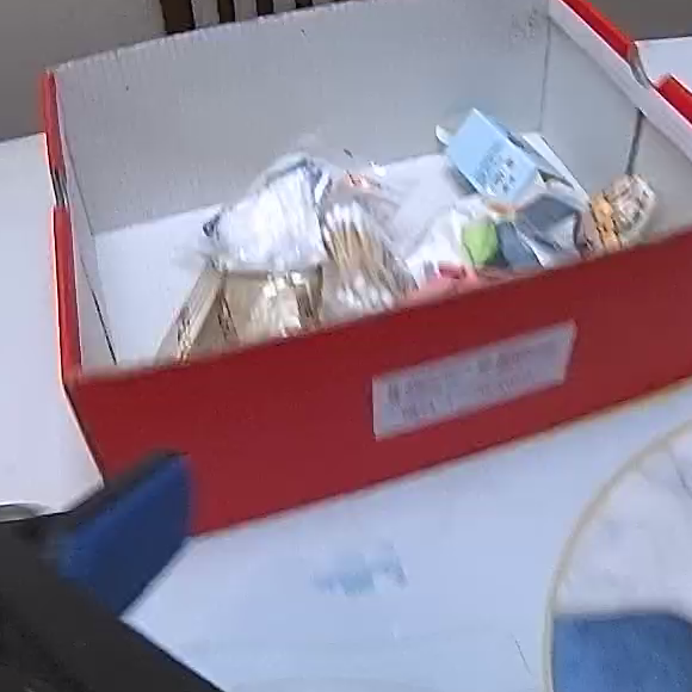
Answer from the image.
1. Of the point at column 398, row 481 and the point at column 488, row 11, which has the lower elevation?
point at column 398, row 481
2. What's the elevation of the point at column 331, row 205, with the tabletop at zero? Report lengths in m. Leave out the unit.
0.048
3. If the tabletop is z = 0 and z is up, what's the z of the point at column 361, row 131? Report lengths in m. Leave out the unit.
0.029
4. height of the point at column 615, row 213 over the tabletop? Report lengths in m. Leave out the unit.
0.042
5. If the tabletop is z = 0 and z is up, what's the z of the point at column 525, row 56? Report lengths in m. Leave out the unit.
0.057
